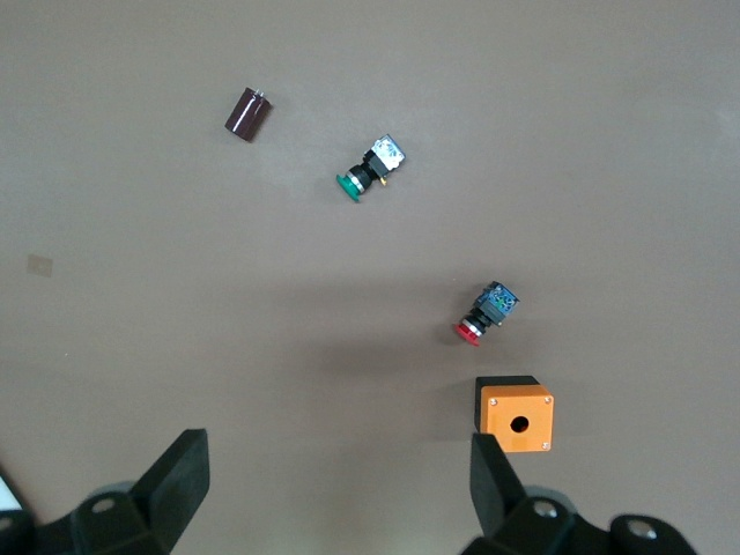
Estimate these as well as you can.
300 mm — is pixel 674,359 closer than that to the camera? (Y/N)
N
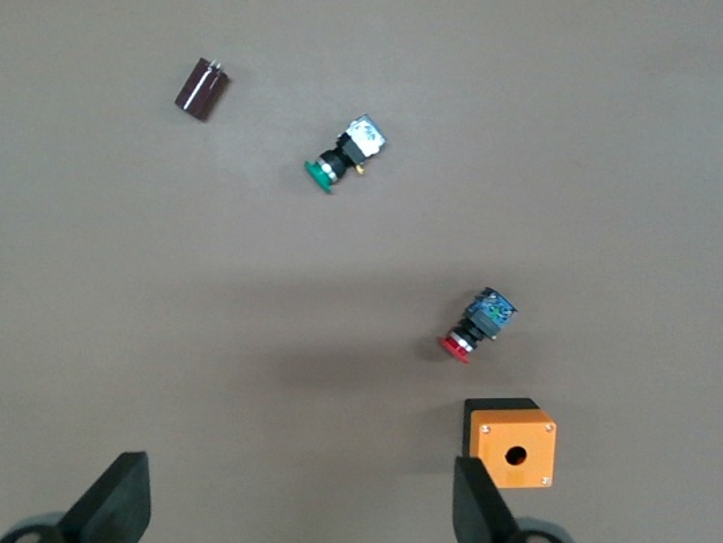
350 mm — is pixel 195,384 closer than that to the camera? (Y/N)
N
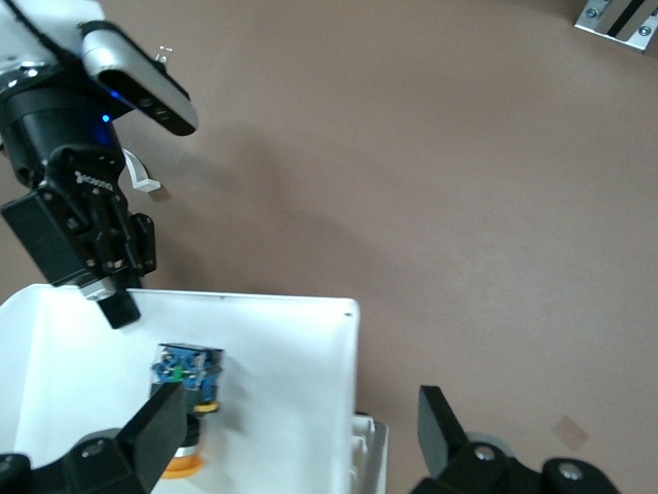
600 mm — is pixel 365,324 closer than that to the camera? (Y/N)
Y
